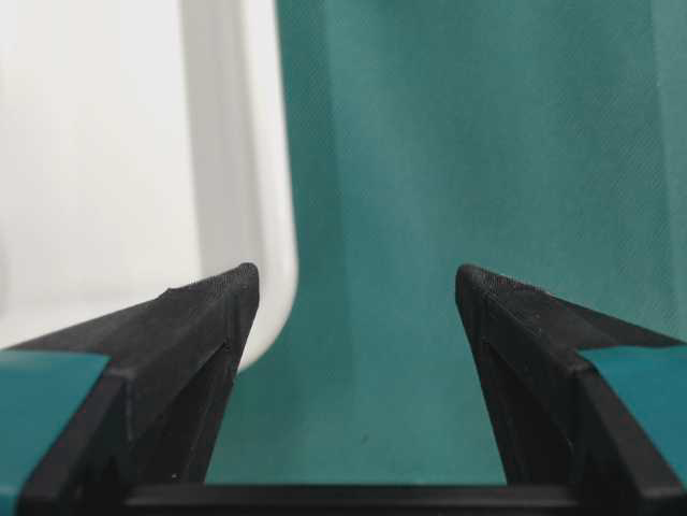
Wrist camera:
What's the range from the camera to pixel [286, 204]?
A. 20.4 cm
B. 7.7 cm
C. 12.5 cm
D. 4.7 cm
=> A
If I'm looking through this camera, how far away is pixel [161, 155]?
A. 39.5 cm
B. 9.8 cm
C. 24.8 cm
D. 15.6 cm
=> C
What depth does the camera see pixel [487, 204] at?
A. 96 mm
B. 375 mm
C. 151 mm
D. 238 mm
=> D
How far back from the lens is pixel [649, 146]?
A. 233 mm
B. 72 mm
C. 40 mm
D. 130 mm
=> A
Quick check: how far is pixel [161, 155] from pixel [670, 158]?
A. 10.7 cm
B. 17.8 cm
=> B
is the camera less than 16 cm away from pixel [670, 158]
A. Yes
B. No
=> B
